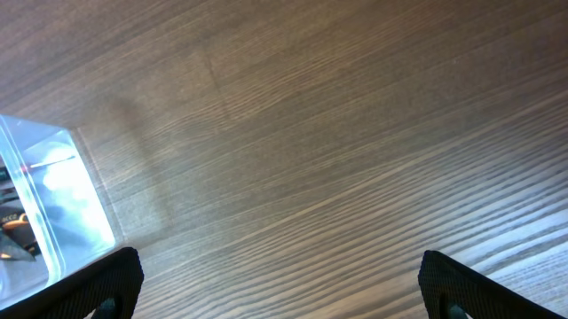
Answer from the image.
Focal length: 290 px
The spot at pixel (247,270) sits thirty-two centimetres from the camera.
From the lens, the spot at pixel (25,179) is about twenty-five centimetres away.
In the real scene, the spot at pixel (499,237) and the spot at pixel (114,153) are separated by forty-four centimetres, point to point.
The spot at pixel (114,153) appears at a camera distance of thirty-four centimetres.
